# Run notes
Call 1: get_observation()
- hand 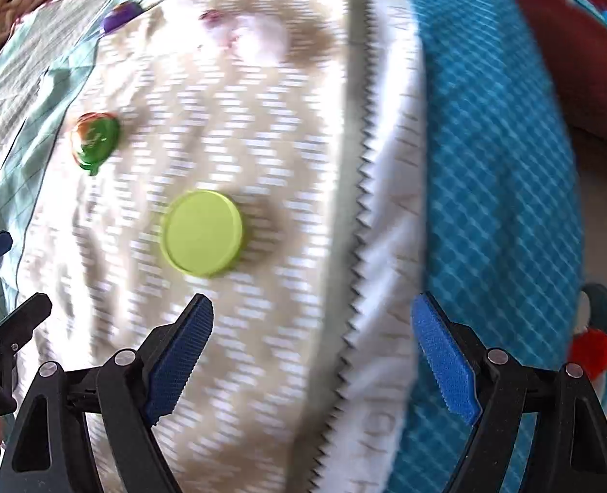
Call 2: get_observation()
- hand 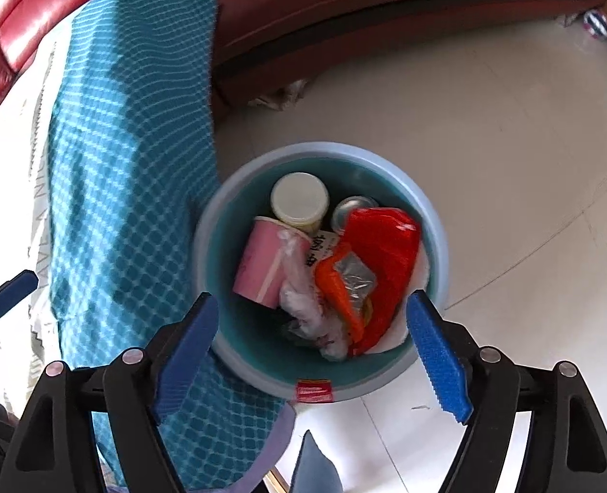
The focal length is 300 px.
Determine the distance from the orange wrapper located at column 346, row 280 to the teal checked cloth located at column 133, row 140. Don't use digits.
Nine inches.
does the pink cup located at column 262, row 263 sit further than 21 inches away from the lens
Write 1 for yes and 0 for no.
0
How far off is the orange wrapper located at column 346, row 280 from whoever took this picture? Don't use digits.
Eleven inches.
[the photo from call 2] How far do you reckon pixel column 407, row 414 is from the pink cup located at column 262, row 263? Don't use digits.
Twenty-two inches.
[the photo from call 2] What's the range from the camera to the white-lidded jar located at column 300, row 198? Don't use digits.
Eleven inches.
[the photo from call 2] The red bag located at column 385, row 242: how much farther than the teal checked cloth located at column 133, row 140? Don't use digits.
Two inches.
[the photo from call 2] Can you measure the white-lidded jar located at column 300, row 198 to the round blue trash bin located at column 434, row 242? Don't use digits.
Five inches.
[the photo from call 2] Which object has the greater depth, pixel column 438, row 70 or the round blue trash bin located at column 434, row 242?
Pixel column 438, row 70.
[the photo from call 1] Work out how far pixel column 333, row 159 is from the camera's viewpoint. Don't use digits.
Seven inches.
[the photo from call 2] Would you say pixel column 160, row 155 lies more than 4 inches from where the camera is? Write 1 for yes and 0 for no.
1
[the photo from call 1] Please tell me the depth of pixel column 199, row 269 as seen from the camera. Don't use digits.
Seven inches.
